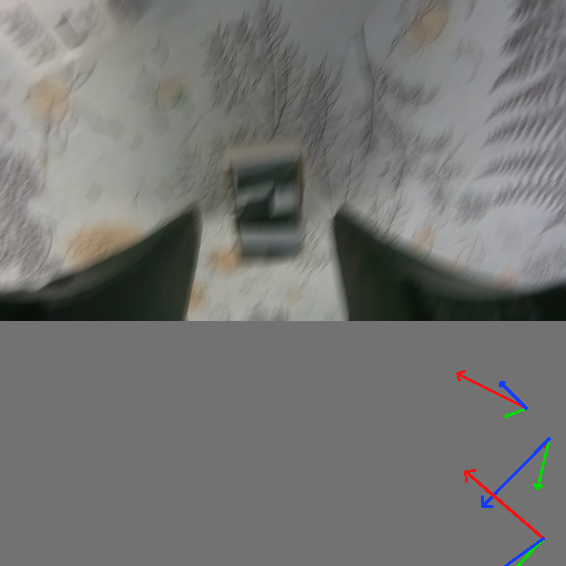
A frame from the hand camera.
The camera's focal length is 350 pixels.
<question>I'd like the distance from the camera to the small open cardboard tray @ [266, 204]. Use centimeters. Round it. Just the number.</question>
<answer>14</answer>
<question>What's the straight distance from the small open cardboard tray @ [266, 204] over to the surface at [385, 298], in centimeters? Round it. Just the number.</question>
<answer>7</answer>
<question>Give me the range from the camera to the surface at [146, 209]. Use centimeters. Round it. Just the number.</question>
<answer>15</answer>
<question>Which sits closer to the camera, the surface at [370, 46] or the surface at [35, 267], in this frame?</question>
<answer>surface at [370, 46]</answer>
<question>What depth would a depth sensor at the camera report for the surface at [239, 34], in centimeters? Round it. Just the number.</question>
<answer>11</answer>
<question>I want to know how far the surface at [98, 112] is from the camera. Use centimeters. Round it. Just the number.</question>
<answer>12</answer>
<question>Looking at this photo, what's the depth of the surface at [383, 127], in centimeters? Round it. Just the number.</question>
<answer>14</answer>
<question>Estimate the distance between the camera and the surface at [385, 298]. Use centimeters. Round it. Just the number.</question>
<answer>8</answer>
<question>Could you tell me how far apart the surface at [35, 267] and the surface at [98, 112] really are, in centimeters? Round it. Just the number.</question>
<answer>9</answer>
